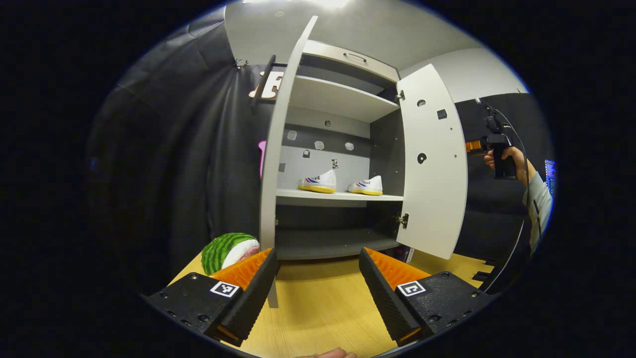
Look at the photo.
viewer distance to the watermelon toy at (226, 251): 37 cm
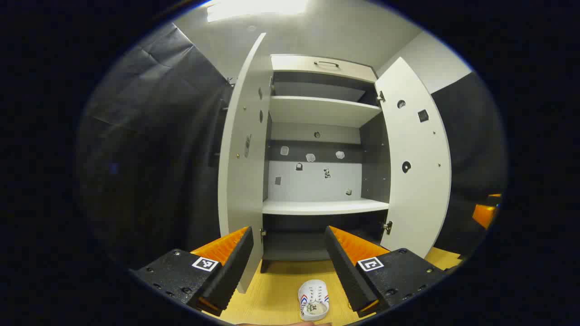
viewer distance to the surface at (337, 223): 63 cm
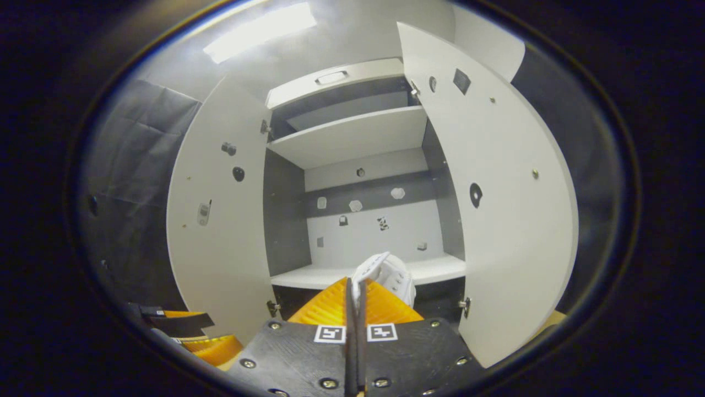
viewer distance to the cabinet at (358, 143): 58 cm
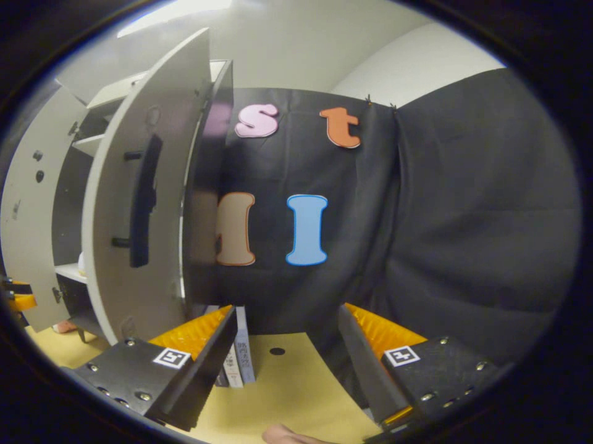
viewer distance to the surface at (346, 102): 89 cm
